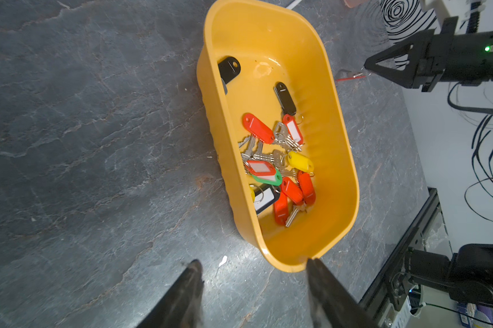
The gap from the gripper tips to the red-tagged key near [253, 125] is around 0.169 m.
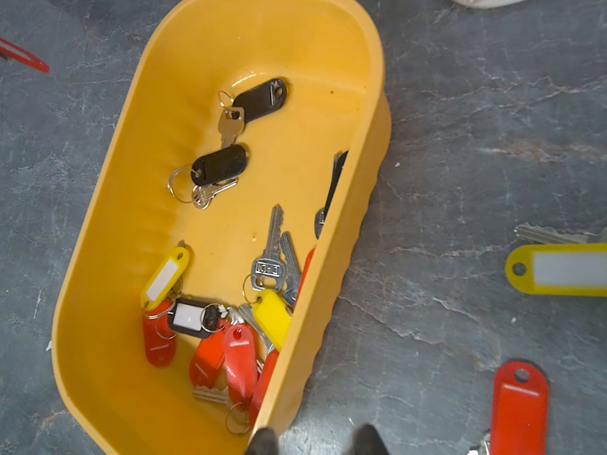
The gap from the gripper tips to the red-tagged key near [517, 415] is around 0.119 m.
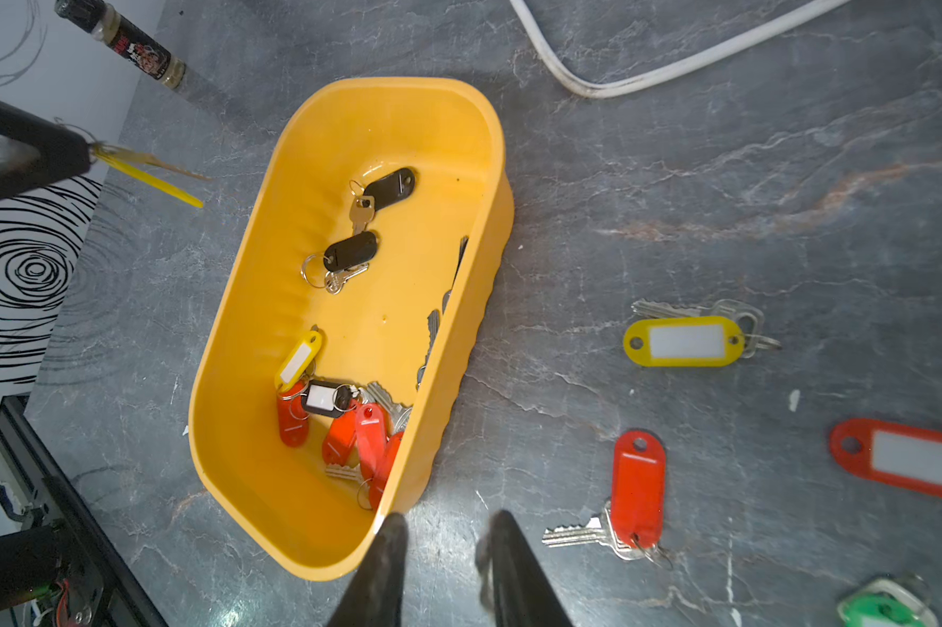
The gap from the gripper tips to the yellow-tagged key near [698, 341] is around 0.144 m.
